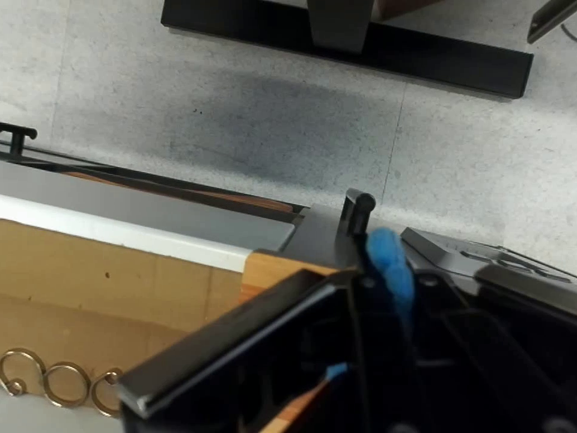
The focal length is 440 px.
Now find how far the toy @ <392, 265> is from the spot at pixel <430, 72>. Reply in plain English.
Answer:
Estimated: 66.7 cm.
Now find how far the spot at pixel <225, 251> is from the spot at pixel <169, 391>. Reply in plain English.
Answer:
Estimated: 15.3 cm.
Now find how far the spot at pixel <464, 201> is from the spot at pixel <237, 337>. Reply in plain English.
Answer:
Estimated: 72.7 cm.
